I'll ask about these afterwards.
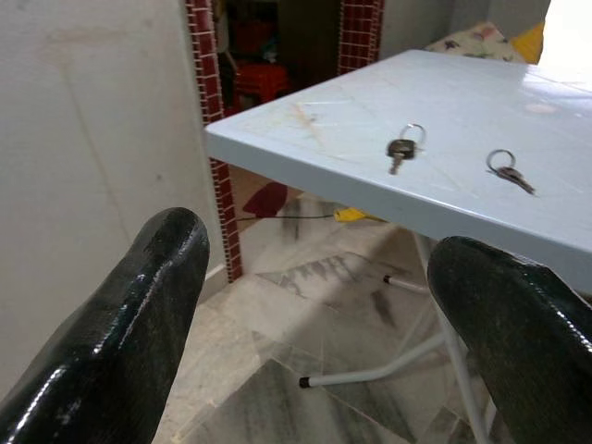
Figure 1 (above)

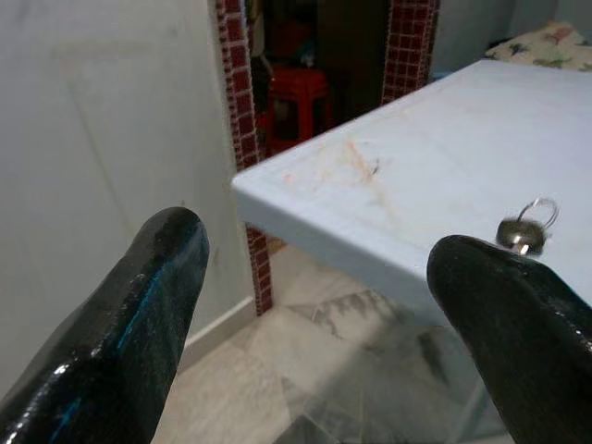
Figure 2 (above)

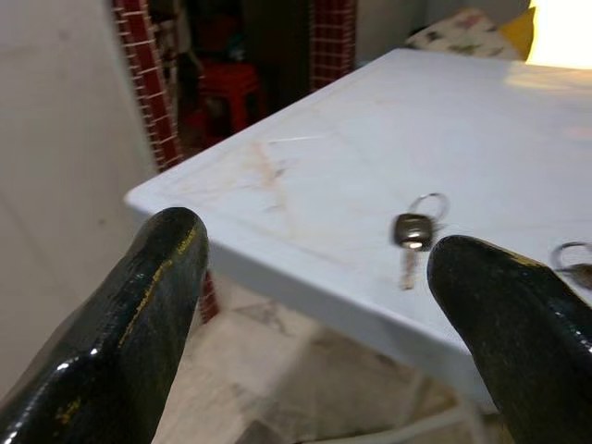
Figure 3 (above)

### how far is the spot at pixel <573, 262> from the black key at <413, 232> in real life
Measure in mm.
113

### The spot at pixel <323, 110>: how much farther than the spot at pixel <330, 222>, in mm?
234

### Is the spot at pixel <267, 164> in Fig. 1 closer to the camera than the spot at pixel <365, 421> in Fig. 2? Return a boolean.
true

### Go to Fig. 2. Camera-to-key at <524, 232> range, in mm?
297

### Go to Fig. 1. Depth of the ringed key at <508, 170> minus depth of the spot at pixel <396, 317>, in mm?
-736

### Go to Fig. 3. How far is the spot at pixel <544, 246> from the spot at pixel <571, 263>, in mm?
22

